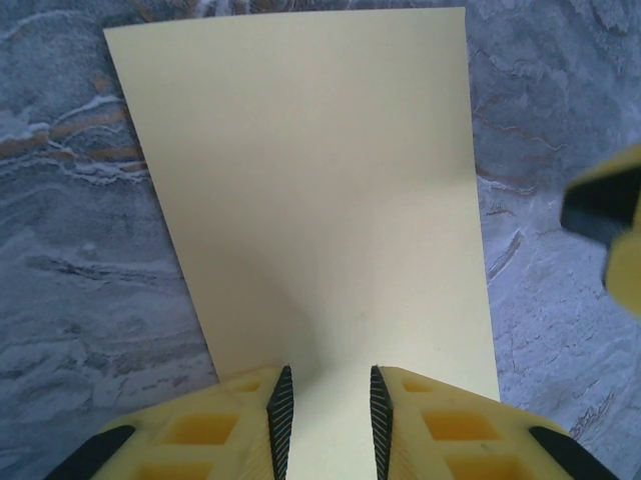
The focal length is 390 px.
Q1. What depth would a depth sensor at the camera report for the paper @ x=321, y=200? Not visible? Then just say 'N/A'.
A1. Depth: 9.6 centimetres.

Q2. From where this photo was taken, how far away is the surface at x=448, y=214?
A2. 12.3 centimetres from the camera.

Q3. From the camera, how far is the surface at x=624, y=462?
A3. Close to 24.0 centimetres.

